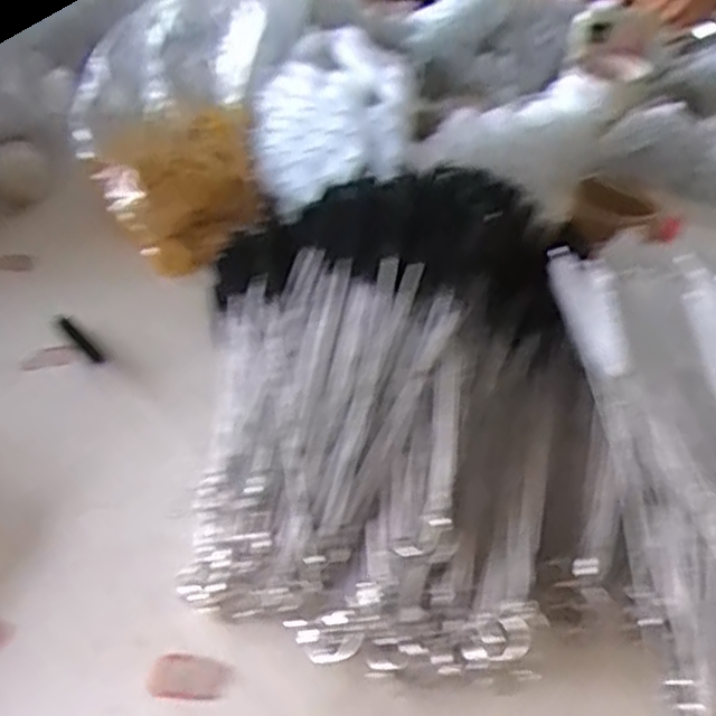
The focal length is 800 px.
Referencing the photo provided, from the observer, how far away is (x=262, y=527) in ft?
1.411

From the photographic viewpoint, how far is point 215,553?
1.394ft

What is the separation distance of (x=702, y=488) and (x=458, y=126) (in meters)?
0.338

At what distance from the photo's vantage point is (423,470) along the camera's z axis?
443 mm

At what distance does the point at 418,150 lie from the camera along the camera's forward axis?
1.947 ft

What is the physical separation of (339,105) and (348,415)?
256mm

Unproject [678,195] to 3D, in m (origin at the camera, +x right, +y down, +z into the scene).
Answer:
(0.286, -0.145, 0.712)

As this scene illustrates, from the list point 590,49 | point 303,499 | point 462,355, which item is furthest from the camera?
point 590,49

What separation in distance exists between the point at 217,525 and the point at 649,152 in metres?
0.510

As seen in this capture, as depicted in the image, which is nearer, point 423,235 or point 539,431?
point 539,431

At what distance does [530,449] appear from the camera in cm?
46.4

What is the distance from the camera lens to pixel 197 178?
67.1 centimetres

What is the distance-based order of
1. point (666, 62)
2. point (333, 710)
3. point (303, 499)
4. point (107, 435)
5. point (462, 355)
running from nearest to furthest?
point (333, 710), point (303, 499), point (462, 355), point (107, 435), point (666, 62)

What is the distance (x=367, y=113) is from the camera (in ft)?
2.012

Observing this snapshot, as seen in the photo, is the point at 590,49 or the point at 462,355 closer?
the point at 462,355

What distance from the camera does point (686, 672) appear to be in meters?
0.379

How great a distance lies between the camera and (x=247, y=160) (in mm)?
675

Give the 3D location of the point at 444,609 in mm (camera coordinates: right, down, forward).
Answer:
(42, 123, 393)

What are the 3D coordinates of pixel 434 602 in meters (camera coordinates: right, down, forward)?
(0.038, 0.120, 0.394)

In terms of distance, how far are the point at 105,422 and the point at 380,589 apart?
0.245 meters

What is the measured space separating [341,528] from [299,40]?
46.2cm

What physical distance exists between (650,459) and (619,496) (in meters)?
0.030

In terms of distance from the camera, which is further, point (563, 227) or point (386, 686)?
point (563, 227)
